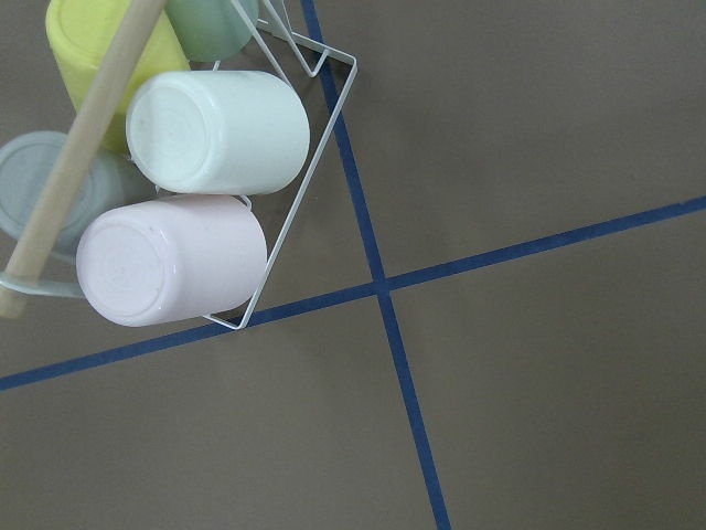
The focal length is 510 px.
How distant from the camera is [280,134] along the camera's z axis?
0.928 feet

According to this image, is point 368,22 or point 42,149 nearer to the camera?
point 42,149

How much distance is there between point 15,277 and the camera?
22.6cm

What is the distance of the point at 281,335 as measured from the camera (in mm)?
393

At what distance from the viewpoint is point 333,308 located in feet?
1.287

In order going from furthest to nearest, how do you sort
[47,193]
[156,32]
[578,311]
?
[578,311], [156,32], [47,193]

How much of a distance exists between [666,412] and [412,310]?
19.9 centimetres

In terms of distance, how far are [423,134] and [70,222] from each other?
0.257 m

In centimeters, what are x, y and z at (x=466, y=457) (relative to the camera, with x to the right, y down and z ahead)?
(8.3, 14.0, 38.0)

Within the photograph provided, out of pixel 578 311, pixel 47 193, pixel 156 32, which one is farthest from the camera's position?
pixel 578 311

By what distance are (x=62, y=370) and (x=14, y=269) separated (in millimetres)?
206

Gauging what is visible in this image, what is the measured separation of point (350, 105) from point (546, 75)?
15.3cm

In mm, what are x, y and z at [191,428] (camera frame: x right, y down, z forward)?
(-124, 123, 391)

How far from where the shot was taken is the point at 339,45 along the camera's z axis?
0.407m

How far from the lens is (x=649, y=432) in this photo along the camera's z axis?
1.227ft

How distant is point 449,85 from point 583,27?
0.113 meters

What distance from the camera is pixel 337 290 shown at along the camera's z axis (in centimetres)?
39.3

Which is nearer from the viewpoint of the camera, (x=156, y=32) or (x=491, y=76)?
(x=156, y=32)

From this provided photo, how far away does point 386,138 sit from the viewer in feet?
1.311

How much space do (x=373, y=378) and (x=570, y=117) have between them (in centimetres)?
25.0

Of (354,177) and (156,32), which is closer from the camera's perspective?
(156,32)

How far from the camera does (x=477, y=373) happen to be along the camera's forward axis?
0.383 meters

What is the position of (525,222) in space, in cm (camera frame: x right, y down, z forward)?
(13.0, -3.5, 38.9)
